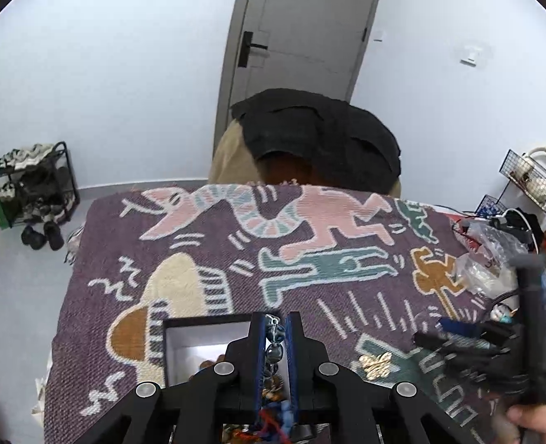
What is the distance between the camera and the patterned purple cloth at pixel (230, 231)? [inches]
Approximately 14.8 in
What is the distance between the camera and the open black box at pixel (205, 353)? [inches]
Approximately 8.6 in
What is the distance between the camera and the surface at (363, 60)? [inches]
Approximately 55.7 in
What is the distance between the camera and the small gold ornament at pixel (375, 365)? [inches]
Approximately 9.4 in
